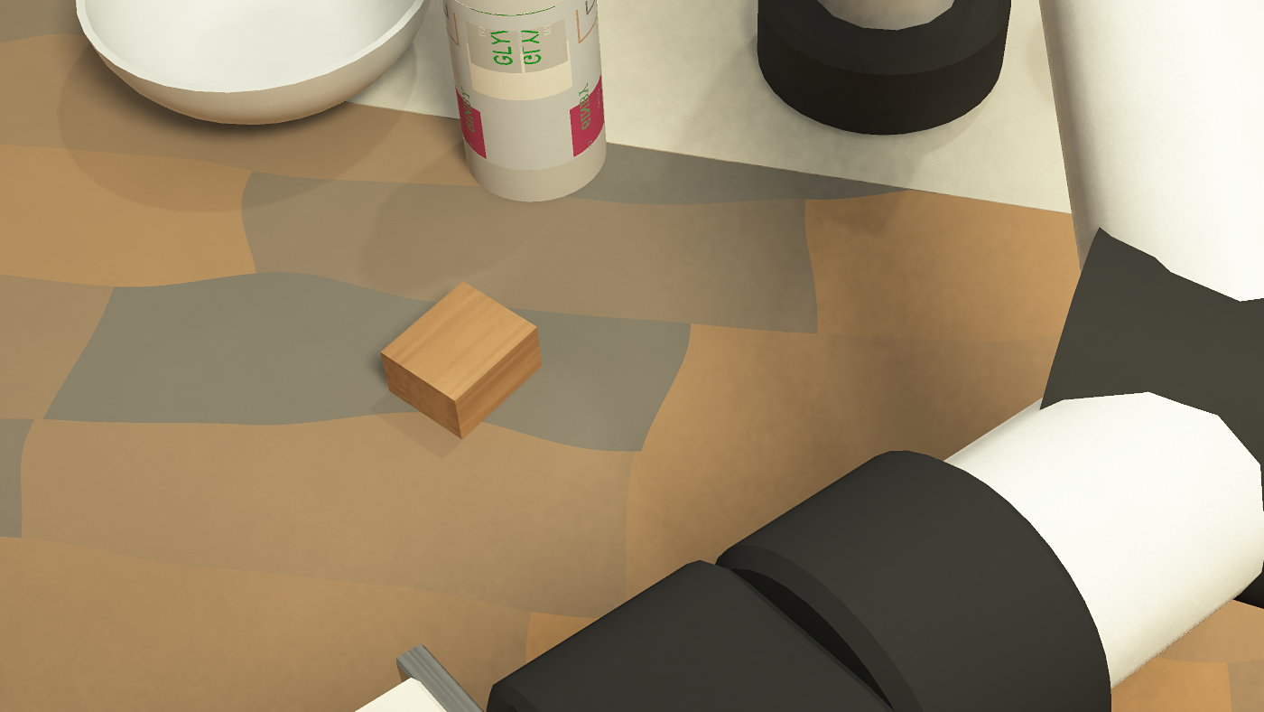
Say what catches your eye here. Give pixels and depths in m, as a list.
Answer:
- block [461, 359]: 0.559 m

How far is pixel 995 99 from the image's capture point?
2.136 ft

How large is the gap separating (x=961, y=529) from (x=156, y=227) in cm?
39.2

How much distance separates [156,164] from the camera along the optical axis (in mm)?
648

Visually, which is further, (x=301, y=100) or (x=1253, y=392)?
(x=301, y=100)

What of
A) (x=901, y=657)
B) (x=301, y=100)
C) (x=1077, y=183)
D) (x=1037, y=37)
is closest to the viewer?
(x=901, y=657)

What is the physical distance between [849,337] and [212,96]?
224 mm

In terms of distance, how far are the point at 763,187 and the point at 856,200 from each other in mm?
32

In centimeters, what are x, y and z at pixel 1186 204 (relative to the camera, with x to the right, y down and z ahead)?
(10.6, -2.9, 35.1)

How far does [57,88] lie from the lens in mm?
676

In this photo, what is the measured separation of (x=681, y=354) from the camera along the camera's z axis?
582mm

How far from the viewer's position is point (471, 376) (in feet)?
1.820

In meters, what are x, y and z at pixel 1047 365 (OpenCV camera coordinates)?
(0.129, 0.003, 0.573)

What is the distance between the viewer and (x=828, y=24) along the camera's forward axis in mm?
627

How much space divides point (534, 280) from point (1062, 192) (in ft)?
0.591

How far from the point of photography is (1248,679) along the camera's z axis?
49.9cm

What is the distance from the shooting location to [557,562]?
20.98 inches

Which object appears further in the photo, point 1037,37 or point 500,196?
point 1037,37
